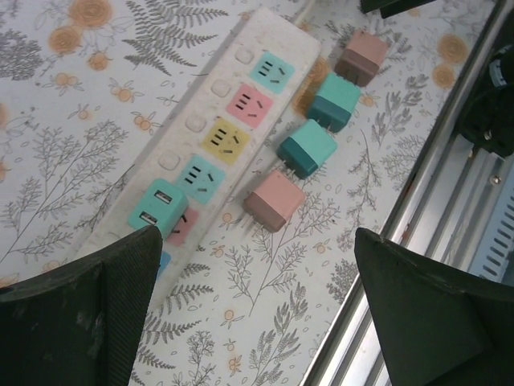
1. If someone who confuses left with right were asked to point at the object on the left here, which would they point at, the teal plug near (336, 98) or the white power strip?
the teal plug
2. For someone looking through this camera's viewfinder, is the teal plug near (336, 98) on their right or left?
right
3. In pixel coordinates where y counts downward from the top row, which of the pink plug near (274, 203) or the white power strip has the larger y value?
the pink plug
